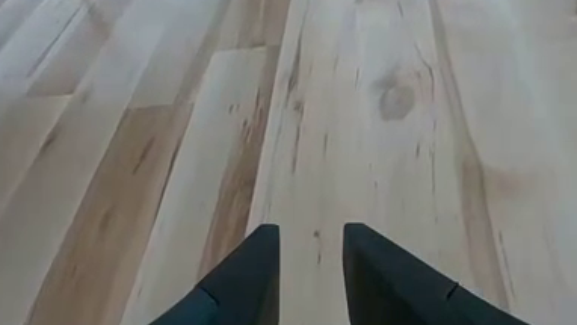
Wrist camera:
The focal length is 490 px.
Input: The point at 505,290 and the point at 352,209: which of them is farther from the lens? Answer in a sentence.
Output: Of the point at 505,290 and the point at 352,209, the one sitting further away is the point at 352,209.
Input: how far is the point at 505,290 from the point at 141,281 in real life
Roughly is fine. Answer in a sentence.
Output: Taking depth into account, the point at 141,281 and the point at 505,290 are 14 cm apart.
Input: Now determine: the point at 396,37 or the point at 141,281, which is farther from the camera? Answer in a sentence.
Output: As for the point at 396,37 and the point at 141,281, the farther away is the point at 396,37.
